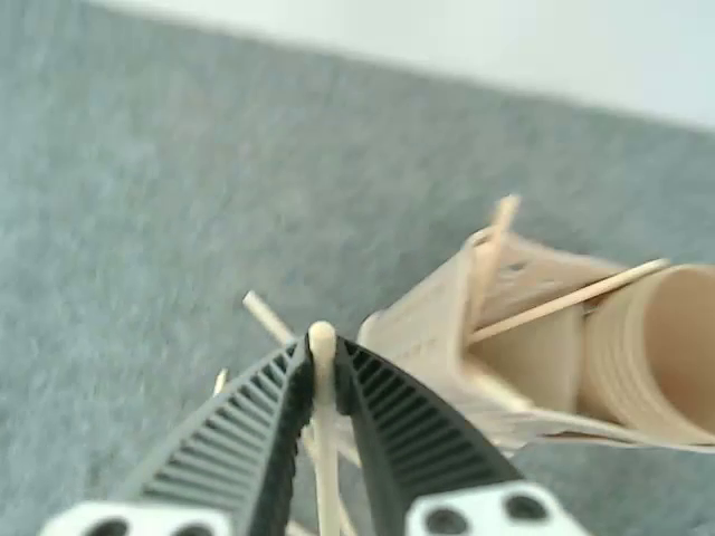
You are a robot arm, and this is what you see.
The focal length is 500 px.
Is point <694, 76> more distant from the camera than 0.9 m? No.
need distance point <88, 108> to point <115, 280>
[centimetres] 12.7 cm.
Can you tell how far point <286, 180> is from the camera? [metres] 0.382 m.
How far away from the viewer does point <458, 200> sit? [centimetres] 42.1 cm.
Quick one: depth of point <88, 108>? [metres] 0.355 m.
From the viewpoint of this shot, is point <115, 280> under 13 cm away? No.
